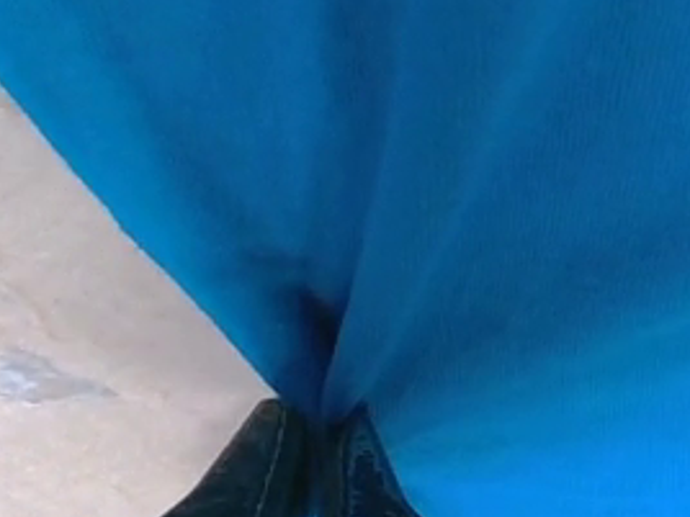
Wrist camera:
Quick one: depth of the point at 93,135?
11.1 cm.
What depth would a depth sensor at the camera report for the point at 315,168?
11.3 cm.
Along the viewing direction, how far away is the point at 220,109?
10.7 cm.
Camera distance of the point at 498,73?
9.9 cm.
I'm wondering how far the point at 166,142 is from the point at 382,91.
2.3 cm.
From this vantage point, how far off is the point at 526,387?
14.7 cm.
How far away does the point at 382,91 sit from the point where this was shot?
10.3 cm.
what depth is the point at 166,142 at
11.2 cm.
